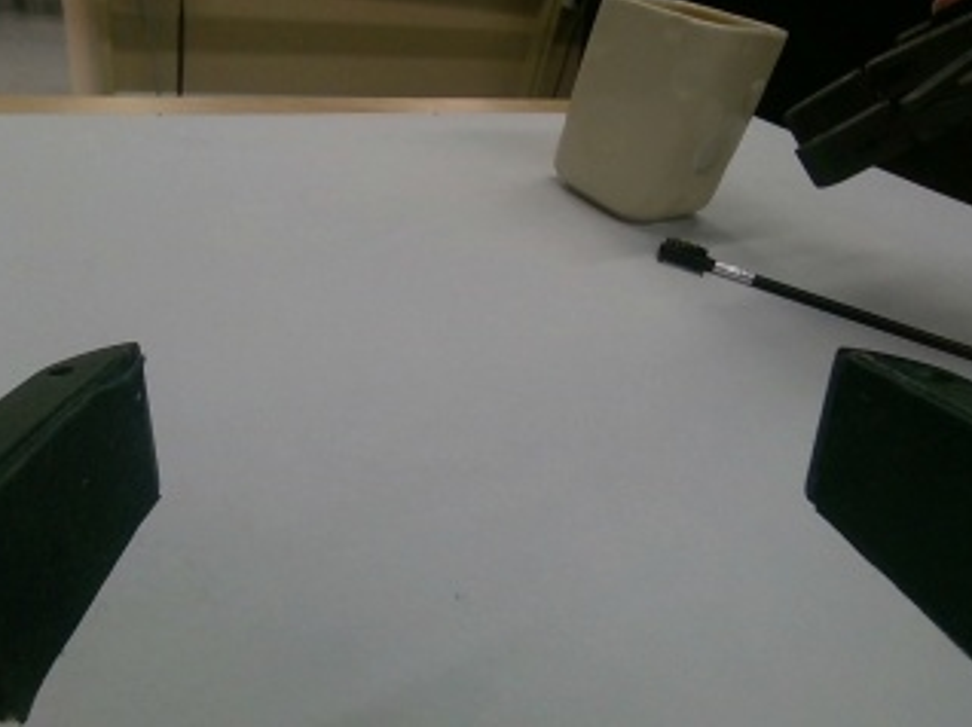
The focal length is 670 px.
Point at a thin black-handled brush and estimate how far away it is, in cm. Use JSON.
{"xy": [686, 255], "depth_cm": 35.1}
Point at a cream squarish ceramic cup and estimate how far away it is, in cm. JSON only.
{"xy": [680, 59], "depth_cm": 33.4}
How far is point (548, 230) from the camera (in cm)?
36.1
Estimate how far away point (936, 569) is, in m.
0.08
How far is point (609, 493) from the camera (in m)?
0.21
